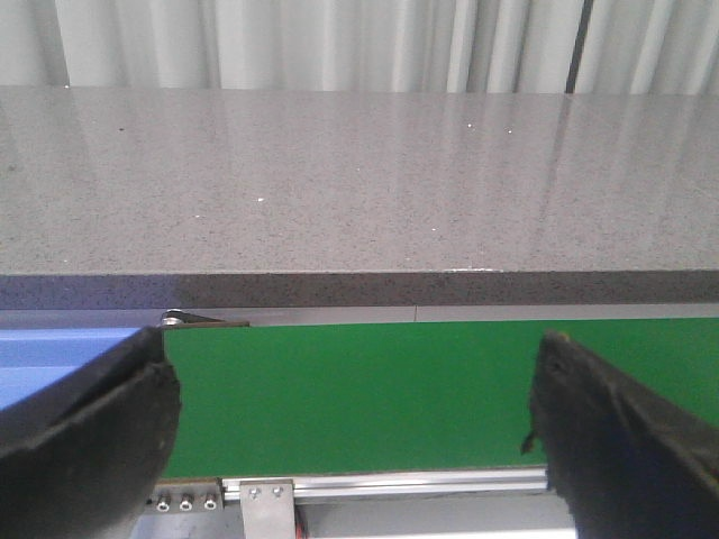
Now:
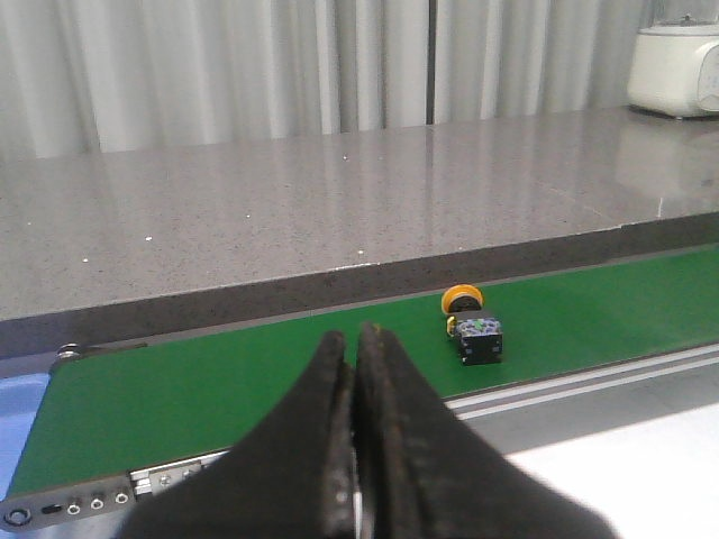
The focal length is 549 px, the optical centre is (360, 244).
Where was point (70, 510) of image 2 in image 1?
[159, 507]
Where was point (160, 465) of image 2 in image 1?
[251, 477]
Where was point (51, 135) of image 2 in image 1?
[175, 65]
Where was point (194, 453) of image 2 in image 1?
[285, 471]
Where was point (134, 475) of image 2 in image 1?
[225, 482]
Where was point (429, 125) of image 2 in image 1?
[568, 94]
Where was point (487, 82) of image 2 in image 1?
[645, 50]
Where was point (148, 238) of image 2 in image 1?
[260, 199]
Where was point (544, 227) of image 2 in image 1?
[704, 253]
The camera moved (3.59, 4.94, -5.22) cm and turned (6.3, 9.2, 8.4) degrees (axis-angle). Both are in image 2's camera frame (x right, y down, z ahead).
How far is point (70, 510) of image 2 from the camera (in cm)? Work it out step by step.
Same point in image 1: (159, 507)
Lens distortion: small
Without the rotation = (159, 507) rotated by (-6.3, -9.2, -8.4) degrees = (87, 647)
Parallax in y = 647 - 510 = 137 px
Pixels from centre = 647 - 244 = 403 px
Depth = (focal length × move down - pixels from centre × move ahead) / parallax = (549 × 4.94 - 403 × (-5.22)) / 137 = (2712.06 - (-2103.66)) / 137 = 4815.72 / 137 = 35.2 cm
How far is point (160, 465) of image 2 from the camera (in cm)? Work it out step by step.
Same point in image 1: (251, 477)
Lens distortion: small
Without the rotation = (251, 477) rotated by (-6.3, -9.2, -8.4) degrees = (191, 586)
Parallax in y = 586 - 465 = 121 px
Pixels from centre = 586 - 244 = 342 px
Depth = (focal length × move down - pixels from centre × move ahead) / parallax = (549 × 4.94 - 342 × (-5.22)) / 121 = (2712.06 - (-1785.24)) / 121 = 4497.3 / 121 = 37.2 cm
